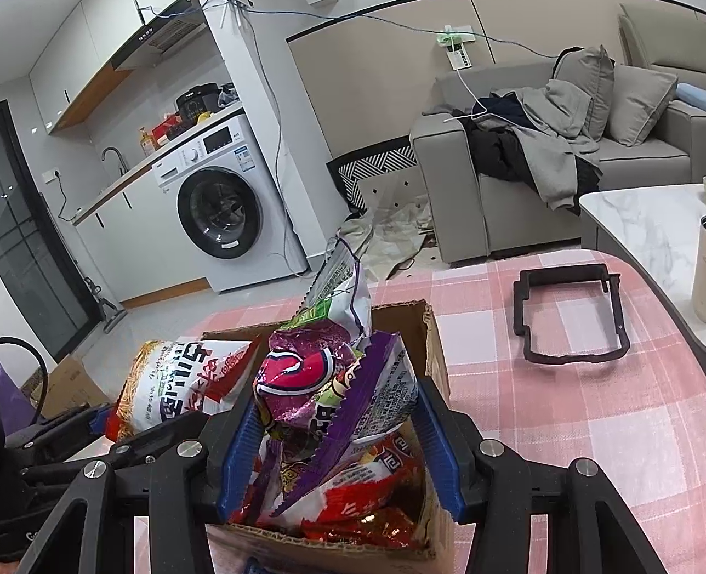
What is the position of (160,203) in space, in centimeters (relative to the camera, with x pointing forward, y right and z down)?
(166.2, -109.7, -49.5)

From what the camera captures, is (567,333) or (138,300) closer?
(567,333)

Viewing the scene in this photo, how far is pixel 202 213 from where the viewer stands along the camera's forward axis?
1582 mm

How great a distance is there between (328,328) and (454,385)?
0.690 ft

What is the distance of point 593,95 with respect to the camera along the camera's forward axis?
91.9cm

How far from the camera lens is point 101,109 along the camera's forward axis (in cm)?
184.6

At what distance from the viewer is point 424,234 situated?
155.4 cm

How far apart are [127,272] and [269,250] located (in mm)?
1322

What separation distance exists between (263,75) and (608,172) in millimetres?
1430

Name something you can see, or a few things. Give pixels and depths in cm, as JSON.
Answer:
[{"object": "purple candy bag", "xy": [324, 376], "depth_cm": 9.6}]

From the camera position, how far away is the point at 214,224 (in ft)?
5.344

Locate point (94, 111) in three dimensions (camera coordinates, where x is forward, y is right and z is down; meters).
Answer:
(1.856, -2.092, -1.487)

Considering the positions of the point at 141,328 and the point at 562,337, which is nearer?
the point at 562,337

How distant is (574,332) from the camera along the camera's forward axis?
272 millimetres

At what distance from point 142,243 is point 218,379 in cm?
217.3

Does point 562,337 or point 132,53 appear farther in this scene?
point 132,53

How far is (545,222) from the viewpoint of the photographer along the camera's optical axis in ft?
3.447

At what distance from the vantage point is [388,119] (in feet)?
5.545
